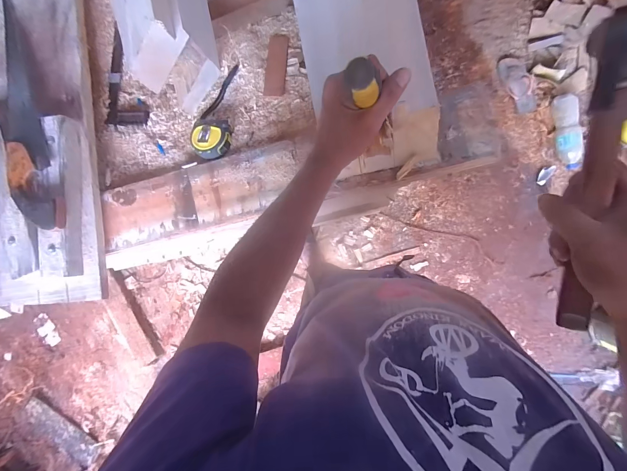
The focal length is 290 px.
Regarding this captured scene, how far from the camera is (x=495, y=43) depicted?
1.25m

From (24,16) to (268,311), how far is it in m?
0.75

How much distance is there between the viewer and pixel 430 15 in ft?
4.66

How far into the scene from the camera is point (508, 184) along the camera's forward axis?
3.992ft

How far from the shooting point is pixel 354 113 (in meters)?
0.30

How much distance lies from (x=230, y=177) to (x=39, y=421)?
188.6cm

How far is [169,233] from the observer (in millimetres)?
548

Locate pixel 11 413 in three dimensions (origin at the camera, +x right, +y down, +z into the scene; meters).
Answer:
(-1.532, 0.899, 1.493)

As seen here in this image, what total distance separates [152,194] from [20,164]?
216mm

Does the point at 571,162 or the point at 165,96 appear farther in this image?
the point at 571,162

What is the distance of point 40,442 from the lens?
1.51 metres

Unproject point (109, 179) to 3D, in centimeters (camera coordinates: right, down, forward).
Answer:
(-40.5, -11.1, 58.3)

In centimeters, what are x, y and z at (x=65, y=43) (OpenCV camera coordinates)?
(-47.7, -36.7, 56.5)

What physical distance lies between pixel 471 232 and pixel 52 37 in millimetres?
1410

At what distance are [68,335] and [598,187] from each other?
205.2 cm

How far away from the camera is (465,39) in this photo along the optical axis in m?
1.28

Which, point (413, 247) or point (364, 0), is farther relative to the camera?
point (413, 247)

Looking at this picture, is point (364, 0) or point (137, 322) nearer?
point (364, 0)

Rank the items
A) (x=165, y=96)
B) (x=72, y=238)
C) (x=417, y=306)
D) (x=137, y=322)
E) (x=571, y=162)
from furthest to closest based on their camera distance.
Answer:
1. (x=137, y=322)
2. (x=571, y=162)
3. (x=165, y=96)
4. (x=72, y=238)
5. (x=417, y=306)

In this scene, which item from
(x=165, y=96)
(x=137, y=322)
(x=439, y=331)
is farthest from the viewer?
(x=137, y=322)

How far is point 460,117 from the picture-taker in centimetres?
47.4

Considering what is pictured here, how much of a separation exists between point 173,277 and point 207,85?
3.731ft

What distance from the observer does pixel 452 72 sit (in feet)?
4.24
